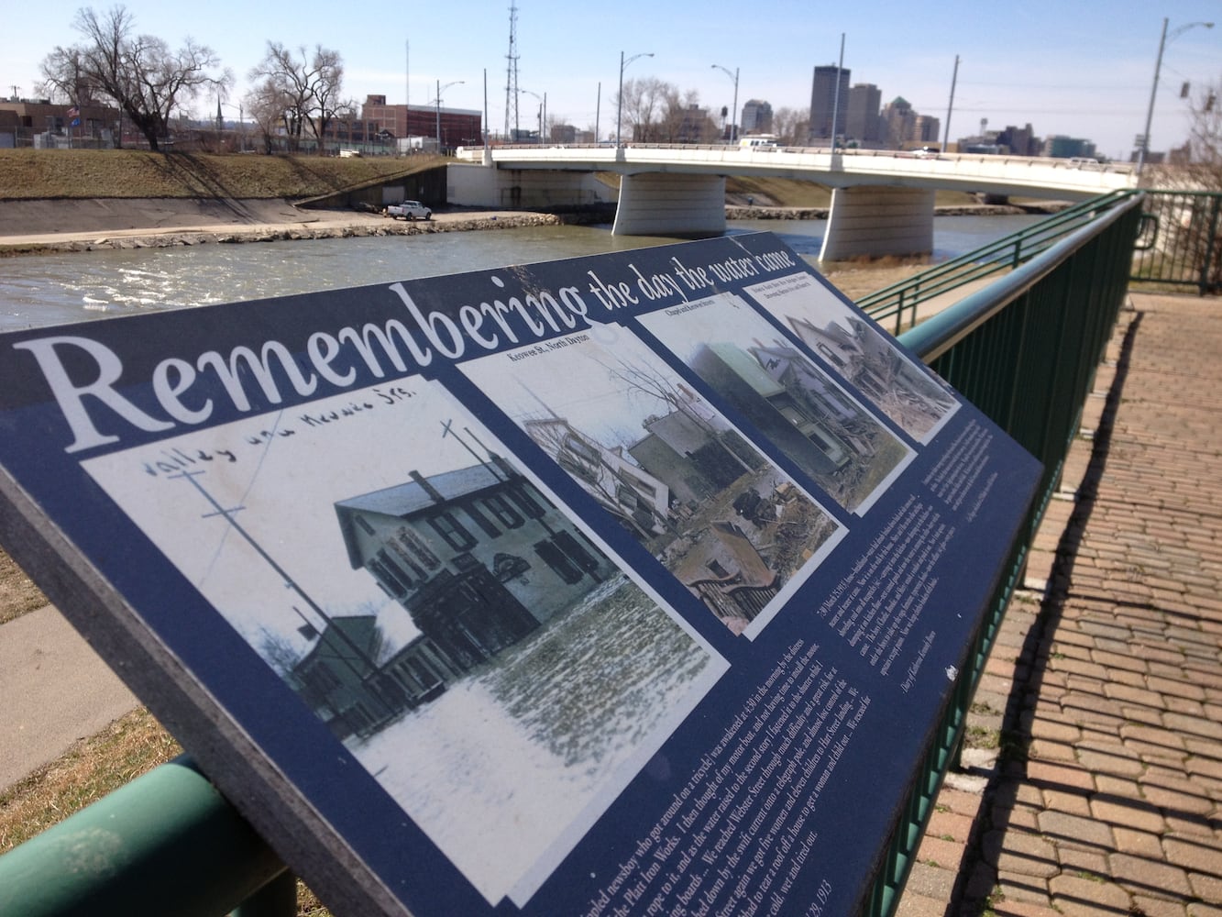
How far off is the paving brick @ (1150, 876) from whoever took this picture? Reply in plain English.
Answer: It's about 3.13 metres away.
